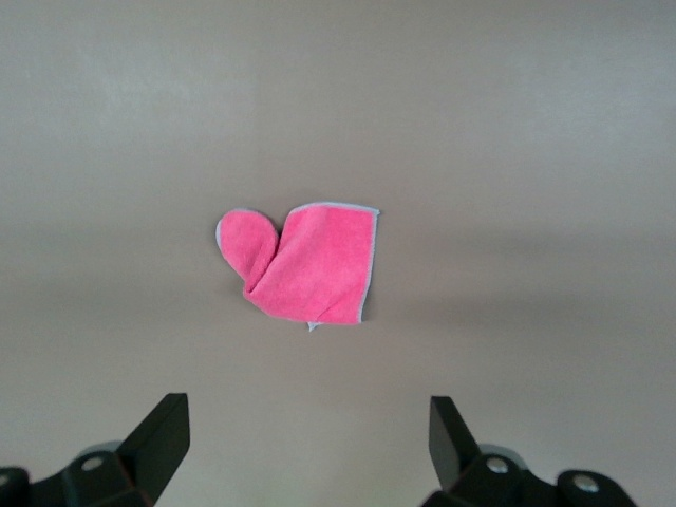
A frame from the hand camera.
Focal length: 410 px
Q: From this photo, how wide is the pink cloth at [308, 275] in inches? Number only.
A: 7.1
